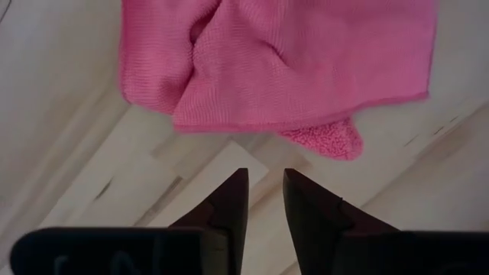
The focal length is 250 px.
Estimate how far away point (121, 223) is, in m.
0.209
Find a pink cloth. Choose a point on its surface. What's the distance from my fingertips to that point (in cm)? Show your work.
Where the fingertips would meet: at (269, 183), depth ≈ 11.0 cm
Pink cloth: at (240, 65), depth ≈ 14.4 cm
Ahead = object depth − fingertip depth = 14.4 − 11.0 = 3.4 cm
Right of the fingertips ≈ -1.4 cm
Down from the fingertips ≈ -6.3 cm
Distance = √(ahead² + right² + down²) = √(3.4² + (-1.4)² + (-6.3)²) = 7.3 cm
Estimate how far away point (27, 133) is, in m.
0.175
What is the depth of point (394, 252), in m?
0.041
